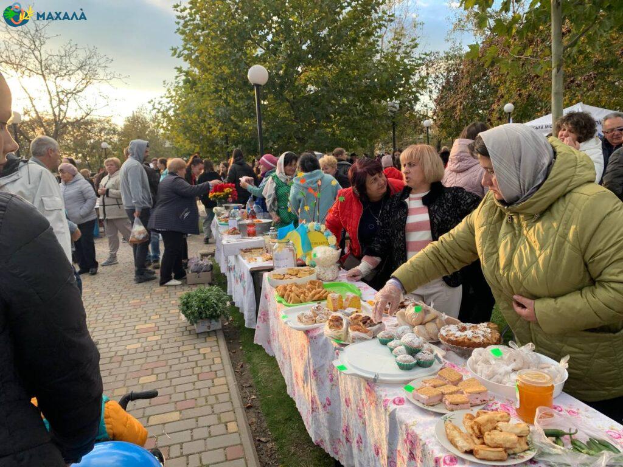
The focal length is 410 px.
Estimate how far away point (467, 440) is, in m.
1.201
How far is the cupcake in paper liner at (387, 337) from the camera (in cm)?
194.4
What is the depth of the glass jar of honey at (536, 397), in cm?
133.0
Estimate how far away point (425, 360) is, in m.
1.705
